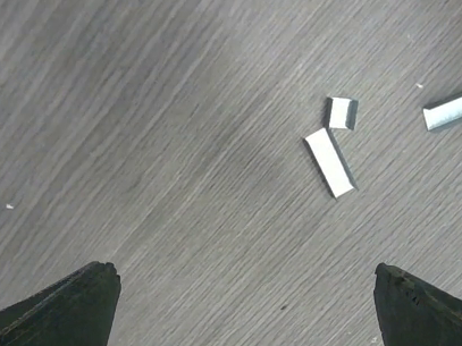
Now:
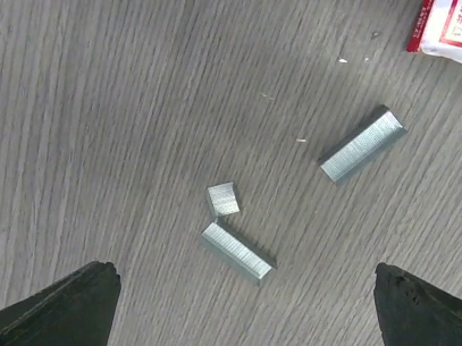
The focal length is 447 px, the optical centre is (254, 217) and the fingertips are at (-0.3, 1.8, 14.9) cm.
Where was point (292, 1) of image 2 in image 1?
out of view
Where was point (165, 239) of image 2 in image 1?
[271, 132]
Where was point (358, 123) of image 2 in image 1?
out of view
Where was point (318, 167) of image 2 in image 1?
[421, 113]
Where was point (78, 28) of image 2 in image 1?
out of view
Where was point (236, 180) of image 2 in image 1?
[356, 100]
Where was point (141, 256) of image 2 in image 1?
[240, 142]
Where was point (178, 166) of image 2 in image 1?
[315, 68]
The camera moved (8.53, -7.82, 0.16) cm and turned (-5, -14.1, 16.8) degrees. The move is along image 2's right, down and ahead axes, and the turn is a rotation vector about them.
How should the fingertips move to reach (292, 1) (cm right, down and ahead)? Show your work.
Same point in image 1: out of view, so can't triangulate
Depth by eye ≈ 16.3 cm
Right of the camera = (x - centre x) × depth / focal length = (292 - 254) × 16.3 / 447 = 1.4 cm
Down from the camera = (y - centre y) × depth / focal length = (1 - 217) × 16.3 / 447 = -7.9 cm
Offset = (right, down, depth) - fingertips = (1.4, -7.9, 16.3) - (-0.3, 1.8, 14.9) = (1.7, -9.7, 1.4) cm
Between the fingers? no
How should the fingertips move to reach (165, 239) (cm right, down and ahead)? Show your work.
Same point in image 1: (271, 132)
Lens distortion: small
Without the rotation = (271, 132) rotated by (5, 14.1, -16.8) degrees = (351, 70)
Parallax in x = 351 - 165 = 186 px
Pixels from centre = 351 - 254 = 97 px
Depth = (focal length × move right - pixels from centre × move ahead) / parallax = (447 × 8.53 - 97 × 0.16) / 186 = (3812.91 - 15.52) / 186 = 3797.39 / 186 = 20.4 cm
Right of the camera = (x - centre x) × depth / focal length = (165 - 254) × 20.4 / 447 = -4.1 cm
Down from the camera = (y - centre y) × depth / focal length = (239 - 217) × 20.4 / 447 = 1.0 cm
Offset = (right, down, depth) - fingertips = (-4.1, 1.0, 20.4) - (-0.3, 1.8, 14.9) = (-3.8, -0.8, 5.5) cm
Between the fingers? no
